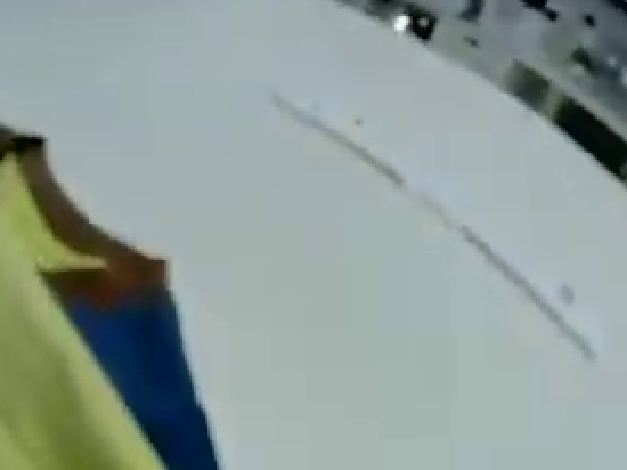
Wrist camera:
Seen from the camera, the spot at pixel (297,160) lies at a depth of 30cm.
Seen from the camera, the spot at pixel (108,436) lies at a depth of 11cm.
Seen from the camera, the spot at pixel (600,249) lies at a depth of 41cm.
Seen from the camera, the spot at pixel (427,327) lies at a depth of 22cm.
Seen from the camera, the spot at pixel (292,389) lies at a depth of 17cm.
